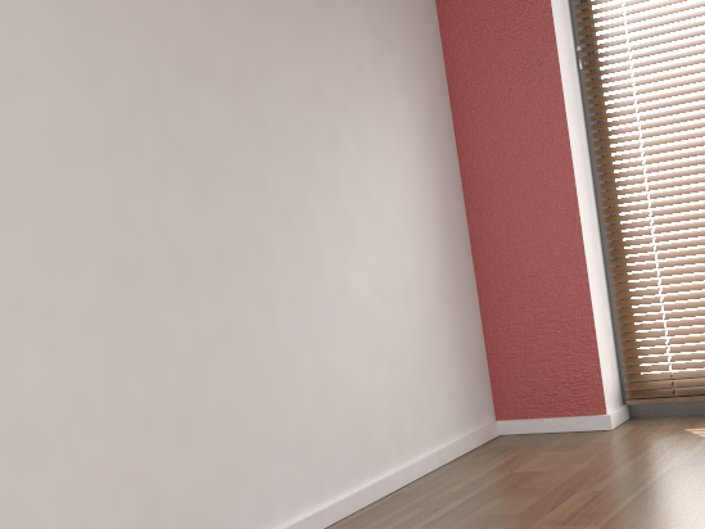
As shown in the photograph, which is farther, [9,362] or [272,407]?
[272,407]

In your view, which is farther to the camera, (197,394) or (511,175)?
(511,175)

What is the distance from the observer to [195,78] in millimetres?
3418

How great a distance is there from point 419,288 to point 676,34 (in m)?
1.44

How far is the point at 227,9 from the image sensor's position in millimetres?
3596

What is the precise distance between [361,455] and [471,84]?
5.63 feet

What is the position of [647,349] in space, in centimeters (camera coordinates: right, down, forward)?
(122, 35, 468)

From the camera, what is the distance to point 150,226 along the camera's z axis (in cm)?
316

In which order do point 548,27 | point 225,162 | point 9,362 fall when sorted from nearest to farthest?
point 9,362
point 225,162
point 548,27

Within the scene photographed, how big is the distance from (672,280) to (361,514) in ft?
5.56

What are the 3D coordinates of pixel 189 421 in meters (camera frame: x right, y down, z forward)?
(-0.46, 0.44, 3.19)

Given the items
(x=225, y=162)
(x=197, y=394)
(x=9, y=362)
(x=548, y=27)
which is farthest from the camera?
(x=548, y=27)

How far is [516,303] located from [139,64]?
2.14 meters

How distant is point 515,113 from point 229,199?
5.44 ft

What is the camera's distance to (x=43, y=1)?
2.93 m

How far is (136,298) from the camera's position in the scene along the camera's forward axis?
308 centimetres

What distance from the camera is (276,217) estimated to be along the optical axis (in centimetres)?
368

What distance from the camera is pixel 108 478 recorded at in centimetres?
290

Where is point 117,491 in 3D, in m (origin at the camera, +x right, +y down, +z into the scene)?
(-0.61, 0.59, 2.92)

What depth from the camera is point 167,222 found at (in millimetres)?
3226

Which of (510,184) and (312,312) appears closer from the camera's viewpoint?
(312,312)

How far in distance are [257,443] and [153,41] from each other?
1.22m

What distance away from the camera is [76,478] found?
2.81 meters
